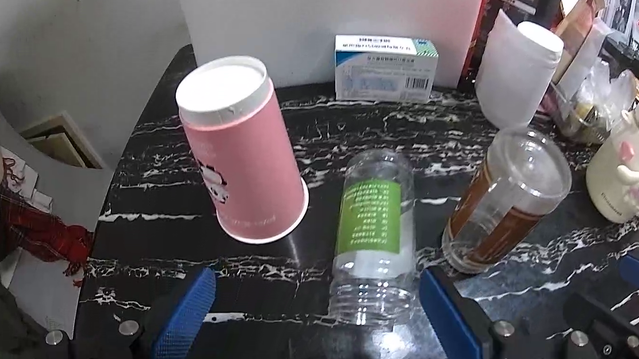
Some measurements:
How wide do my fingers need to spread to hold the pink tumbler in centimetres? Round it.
7 centimeters.
